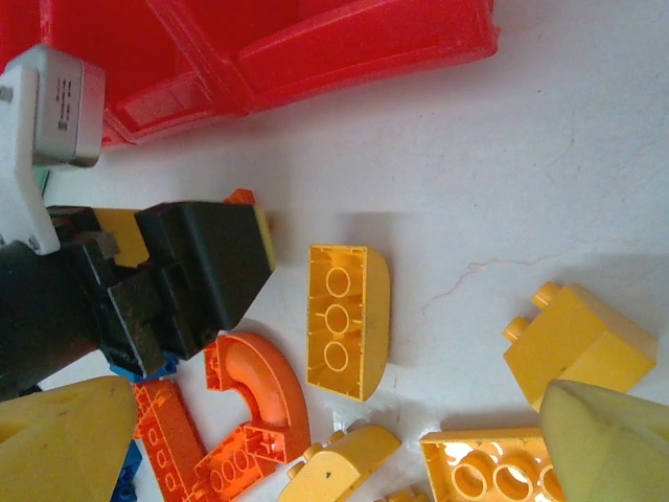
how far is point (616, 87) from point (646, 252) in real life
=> Approximately 53 millimeters.
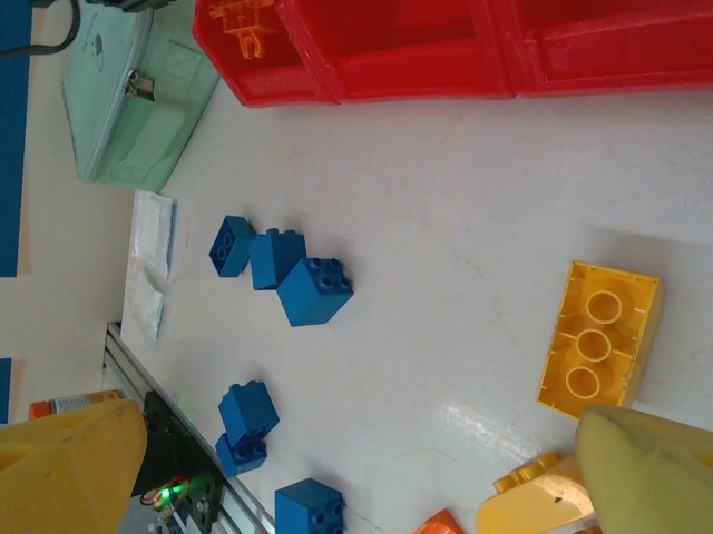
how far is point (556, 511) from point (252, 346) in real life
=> Approximately 284 millimeters.
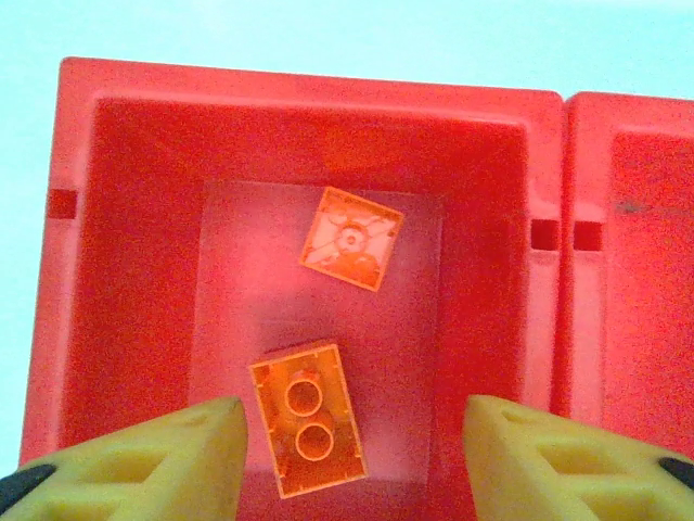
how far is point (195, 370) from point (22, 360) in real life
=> Approximately 71 millimeters.
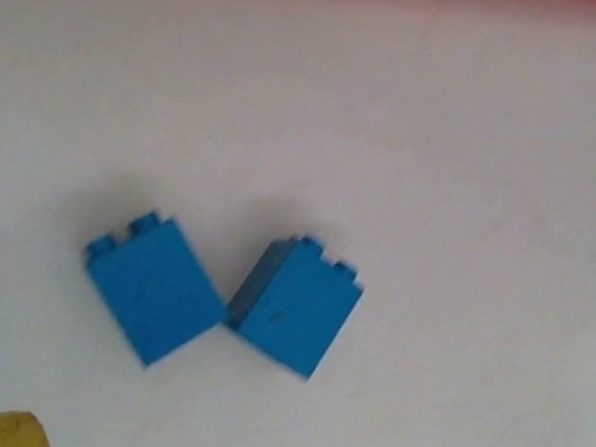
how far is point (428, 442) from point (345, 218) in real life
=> Approximately 103 millimeters.
